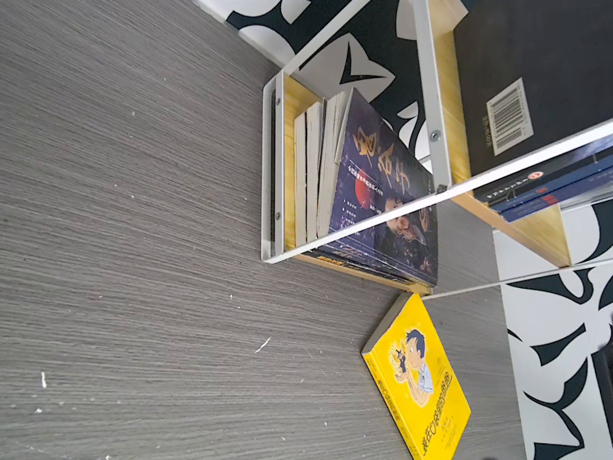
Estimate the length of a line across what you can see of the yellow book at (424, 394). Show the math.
Actual size ~ 21.6 cm
Endpoints: (385, 314), (454, 453)
Apparent size = sqrt((454 - 385)**2 + (453 - 314)**2) = 155 px
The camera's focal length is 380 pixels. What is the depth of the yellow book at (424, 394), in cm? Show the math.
Distance = focal length * actual size / apparent size = 380 * 21.6 / 155 = 53.0 cm
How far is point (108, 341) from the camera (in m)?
0.285
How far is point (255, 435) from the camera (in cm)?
35.3
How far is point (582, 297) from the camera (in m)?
0.803
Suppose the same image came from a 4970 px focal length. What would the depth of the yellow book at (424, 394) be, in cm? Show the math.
Distance = focal length * actual size / apparent size = 4970 * 21.6 / 155 = 692.6 cm
